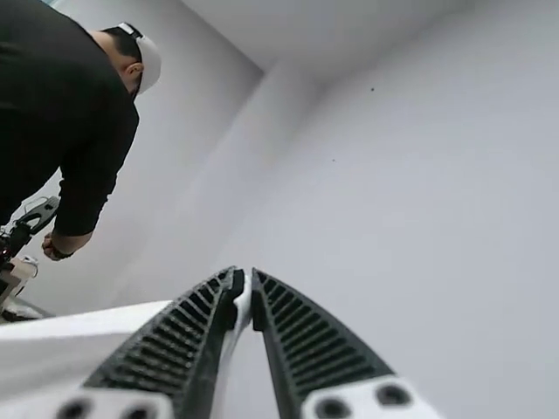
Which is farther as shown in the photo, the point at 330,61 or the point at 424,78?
the point at 330,61

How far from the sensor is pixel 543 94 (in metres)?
0.85

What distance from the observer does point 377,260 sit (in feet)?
3.02

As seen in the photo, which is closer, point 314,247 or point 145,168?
point 314,247

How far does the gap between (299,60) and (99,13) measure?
116.2cm

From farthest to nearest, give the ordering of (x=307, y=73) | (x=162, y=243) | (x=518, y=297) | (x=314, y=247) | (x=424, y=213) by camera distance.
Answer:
1. (x=307, y=73)
2. (x=162, y=243)
3. (x=314, y=247)
4. (x=424, y=213)
5. (x=518, y=297)

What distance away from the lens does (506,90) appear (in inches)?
37.98

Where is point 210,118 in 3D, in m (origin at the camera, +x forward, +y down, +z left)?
(2.410, -0.524, 0.382)

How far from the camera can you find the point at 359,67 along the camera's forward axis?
200.1 centimetres

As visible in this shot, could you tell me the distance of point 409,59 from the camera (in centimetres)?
156.6

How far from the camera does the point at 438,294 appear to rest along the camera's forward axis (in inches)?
28.60

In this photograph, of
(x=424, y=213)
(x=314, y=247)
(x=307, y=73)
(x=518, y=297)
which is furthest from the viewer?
(x=307, y=73)

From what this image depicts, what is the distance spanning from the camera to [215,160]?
6.662 ft

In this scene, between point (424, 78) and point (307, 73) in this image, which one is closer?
point (424, 78)

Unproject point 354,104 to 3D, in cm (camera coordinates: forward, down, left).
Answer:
(170.9, -43.2, -34.5)

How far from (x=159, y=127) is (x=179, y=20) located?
0.72 meters

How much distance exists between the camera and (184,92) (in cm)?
237.0

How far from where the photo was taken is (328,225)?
120.3 centimetres

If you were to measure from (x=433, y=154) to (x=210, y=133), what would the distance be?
5.276 ft

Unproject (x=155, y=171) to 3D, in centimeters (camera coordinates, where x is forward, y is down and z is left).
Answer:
(220.7, -18.4, 65.6)

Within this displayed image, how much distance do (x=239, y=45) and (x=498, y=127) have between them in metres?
1.99

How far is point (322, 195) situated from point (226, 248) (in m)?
0.65

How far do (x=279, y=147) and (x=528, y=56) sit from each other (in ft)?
4.35
